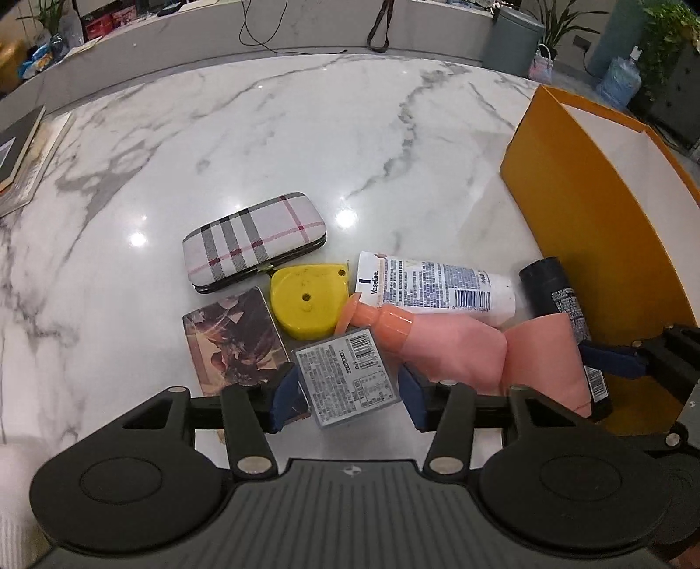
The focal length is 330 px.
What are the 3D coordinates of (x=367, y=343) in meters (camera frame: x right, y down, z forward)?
(0.008, 0.026, 0.169)

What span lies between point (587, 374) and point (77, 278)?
0.43 m

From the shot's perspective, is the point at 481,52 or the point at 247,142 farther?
the point at 481,52

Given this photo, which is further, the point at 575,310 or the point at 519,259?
the point at 519,259

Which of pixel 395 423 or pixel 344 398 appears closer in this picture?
pixel 344 398

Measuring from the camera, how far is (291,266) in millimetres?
240

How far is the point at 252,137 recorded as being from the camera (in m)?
0.31

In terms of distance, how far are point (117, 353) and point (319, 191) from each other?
0.22 metres

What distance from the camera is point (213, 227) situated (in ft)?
0.75

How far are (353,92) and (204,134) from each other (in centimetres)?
19.1

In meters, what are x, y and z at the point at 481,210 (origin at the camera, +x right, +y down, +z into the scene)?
(0.122, -0.077, 0.283)

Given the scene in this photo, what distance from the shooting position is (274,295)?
0.682 ft

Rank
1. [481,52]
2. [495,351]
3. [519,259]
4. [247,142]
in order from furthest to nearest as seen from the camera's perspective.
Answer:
[481,52], [247,142], [519,259], [495,351]

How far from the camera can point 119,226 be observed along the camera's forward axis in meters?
0.25

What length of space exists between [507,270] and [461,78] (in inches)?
14.47

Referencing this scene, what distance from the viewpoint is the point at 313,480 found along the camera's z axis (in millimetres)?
56

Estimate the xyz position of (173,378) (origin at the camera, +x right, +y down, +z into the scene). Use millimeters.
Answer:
(-122, 59, 196)

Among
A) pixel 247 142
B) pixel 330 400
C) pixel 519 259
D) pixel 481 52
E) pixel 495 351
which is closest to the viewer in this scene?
pixel 330 400

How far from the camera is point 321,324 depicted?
0.660 feet

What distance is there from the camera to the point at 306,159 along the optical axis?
296 millimetres

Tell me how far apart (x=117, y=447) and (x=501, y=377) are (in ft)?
0.62

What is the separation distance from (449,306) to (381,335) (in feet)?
0.18

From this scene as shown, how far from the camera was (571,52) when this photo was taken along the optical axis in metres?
1.42
